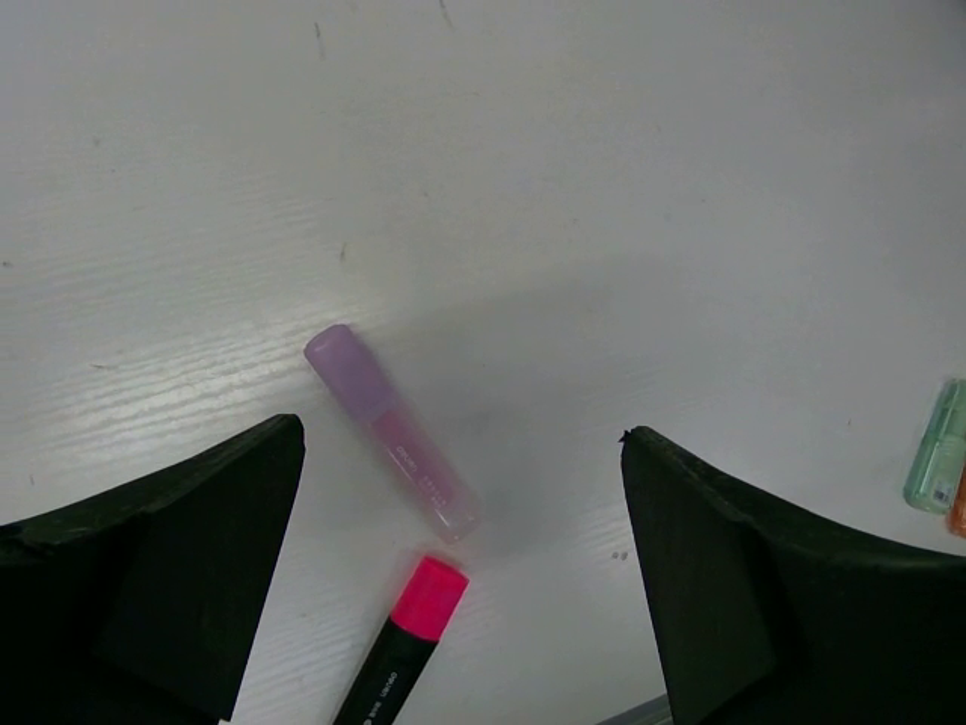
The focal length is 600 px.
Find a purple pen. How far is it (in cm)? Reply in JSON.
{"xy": [337, 354], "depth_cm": 26.7}
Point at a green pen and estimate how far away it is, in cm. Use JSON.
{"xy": [930, 487], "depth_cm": 35.1}
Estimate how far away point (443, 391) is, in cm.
29.4
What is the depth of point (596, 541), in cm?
31.3
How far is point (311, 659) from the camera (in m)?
0.279
